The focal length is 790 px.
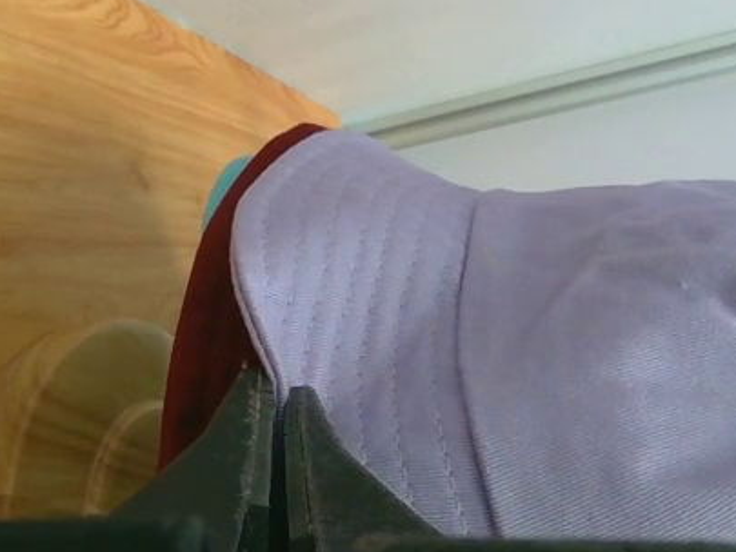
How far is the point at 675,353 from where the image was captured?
15.7 centimetres

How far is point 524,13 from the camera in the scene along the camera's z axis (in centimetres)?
53.6

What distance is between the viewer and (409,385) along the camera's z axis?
6.06 inches

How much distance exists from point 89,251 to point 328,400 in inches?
6.91

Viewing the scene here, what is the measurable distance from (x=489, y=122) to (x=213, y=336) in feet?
2.156

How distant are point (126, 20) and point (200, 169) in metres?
0.083

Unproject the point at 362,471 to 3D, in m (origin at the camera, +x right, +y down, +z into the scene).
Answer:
(-0.001, 0.024, 0.097)

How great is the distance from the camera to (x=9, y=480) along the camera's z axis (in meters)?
0.204

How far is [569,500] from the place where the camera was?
0.143 meters

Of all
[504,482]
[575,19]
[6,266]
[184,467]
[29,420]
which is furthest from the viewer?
[575,19]

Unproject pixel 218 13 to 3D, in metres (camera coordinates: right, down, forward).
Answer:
(-0.079, -0.138, 0.411)

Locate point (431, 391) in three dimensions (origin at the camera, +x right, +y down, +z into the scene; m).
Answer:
(0.012, 0.022, 0.154)

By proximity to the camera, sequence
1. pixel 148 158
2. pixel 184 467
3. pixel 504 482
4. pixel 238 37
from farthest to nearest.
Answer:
pixel 238 37
pixel 148 158
pixel 504 482
pixel 184 467

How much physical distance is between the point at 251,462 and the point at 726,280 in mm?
112

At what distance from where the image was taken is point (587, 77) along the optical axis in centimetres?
74.1

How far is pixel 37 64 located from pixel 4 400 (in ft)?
0.418

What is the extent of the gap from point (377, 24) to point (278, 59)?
68 millimetres

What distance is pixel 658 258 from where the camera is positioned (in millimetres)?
169

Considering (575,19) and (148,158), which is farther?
(575,19)

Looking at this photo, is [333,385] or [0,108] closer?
[333,385]

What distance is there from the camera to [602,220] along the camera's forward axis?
0.182 metres

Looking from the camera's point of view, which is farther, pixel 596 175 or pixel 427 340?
pixel 596 175

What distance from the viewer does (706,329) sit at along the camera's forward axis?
0.159 metres
